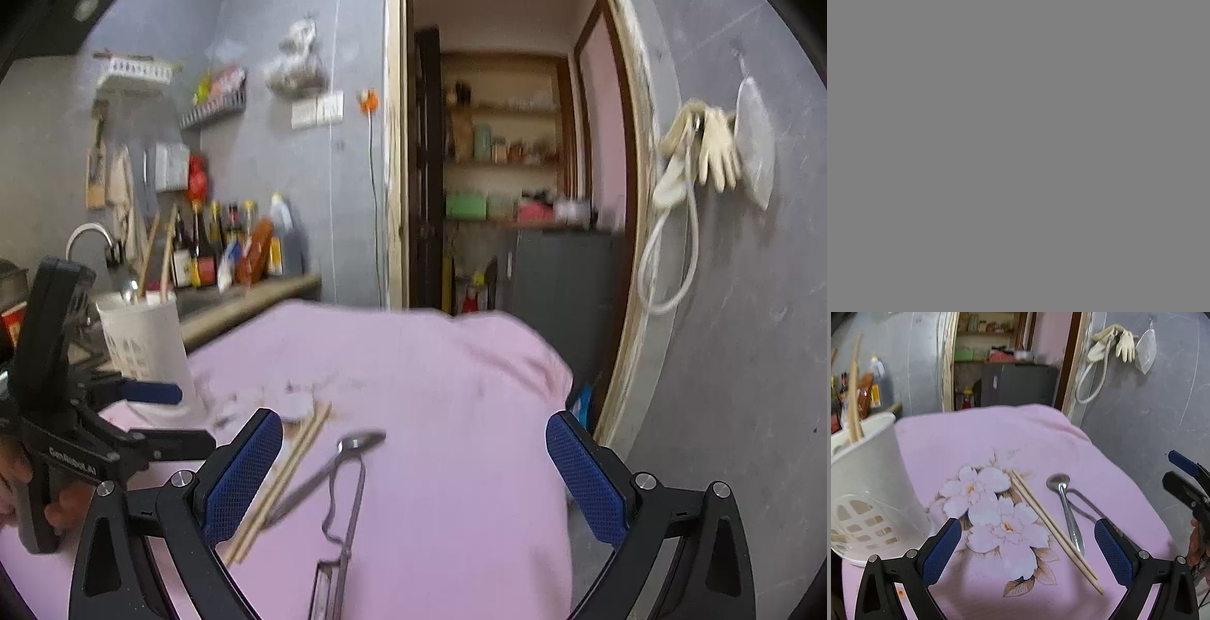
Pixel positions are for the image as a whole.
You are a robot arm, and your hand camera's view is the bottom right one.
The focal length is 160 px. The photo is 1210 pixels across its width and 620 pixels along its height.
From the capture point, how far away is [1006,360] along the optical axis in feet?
3.707

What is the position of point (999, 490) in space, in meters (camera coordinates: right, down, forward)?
(-0.027, 0.031, 0.206)

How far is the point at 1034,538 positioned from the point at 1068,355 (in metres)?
1.034

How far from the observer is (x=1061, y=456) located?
0.950ft

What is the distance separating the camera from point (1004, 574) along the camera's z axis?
0.121 metres

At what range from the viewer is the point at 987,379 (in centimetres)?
119.9

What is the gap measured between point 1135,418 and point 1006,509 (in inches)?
31.73

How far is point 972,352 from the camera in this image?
1.395m

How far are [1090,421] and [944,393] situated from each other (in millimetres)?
864

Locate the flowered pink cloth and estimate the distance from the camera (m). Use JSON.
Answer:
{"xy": [999, 444], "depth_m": 0.295}

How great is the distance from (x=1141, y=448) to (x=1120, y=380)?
1.278ft

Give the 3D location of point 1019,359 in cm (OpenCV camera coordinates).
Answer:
(-1.9, -97.8, 122.4)

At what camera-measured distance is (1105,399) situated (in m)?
0.789

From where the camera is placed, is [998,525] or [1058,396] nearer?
[998,525]

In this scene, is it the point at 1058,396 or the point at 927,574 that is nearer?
the point at 927,574

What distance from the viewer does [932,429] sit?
31.0cm

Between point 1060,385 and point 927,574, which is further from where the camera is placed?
point 1060,385

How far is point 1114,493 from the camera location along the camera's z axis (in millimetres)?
222
